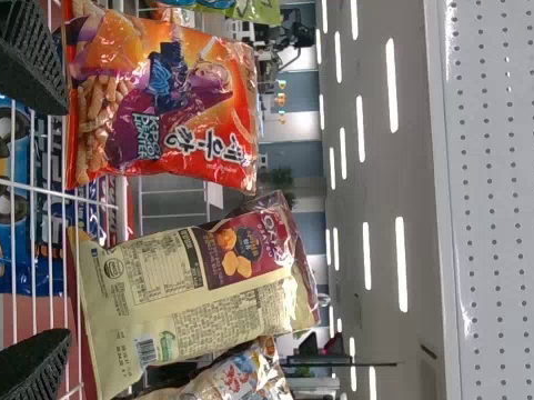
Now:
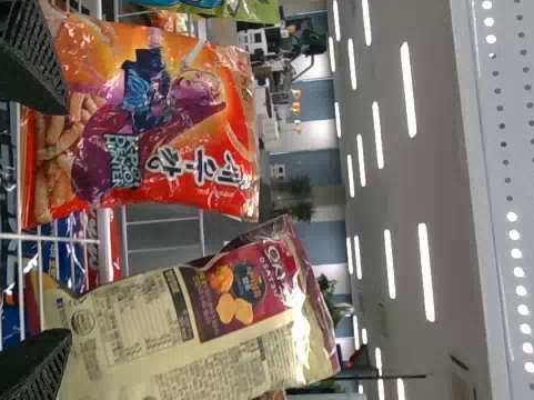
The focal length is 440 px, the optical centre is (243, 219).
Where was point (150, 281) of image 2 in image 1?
[168, 238]
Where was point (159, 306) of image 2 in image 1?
[176, 258]
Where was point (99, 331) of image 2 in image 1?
[127, 276]
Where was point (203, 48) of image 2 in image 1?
[216, 43]
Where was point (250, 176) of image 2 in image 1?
[250, 155]
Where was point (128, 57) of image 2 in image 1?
[154, 48]
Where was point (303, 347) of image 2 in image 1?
[291, 301]
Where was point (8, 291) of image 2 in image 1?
[42, 244]
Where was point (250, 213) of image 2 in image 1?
[249, 188]
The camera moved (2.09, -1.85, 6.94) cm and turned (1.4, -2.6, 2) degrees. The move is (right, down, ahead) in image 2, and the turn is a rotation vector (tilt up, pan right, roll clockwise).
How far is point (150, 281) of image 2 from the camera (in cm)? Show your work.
In image 1: (168, 238)
Lens distortion: small
Corrected for the turn = (168, 238) rotated by (-1.4, 2.6, -2) degrees = (189, 251)
Disparity in x = 189 - 150 = 39 px
Pixels from centre = 189 - 243 = -54 px
Depth = (focal length × move right - pixels from centre × move ahead) / disparity = (440 × 2.09 - (-54) × 6.94) / 39 = (919.6 - (-374.76)) / 39 = 1294.36 / 39 = 33.2 cm
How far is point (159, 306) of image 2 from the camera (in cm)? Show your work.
In image 1: (176, 258)
Lens distortion: small
Corrected for the turn = (176, 258) rotated by (-1.4, 2.6, -2) degrees = (198, 271)
Disparity in x = 198 - 159 = 39 px
Pixels from centre = 198 - 243 = -45 px
Depth = (focal length × move right - pixels from centre × move ahead) / disparity = (440 × 2.09 - (-45) × 6.94) / 39 = (919.6 - (-312.3)) / 39 = 1231.9 / 39 = 31.6 cm
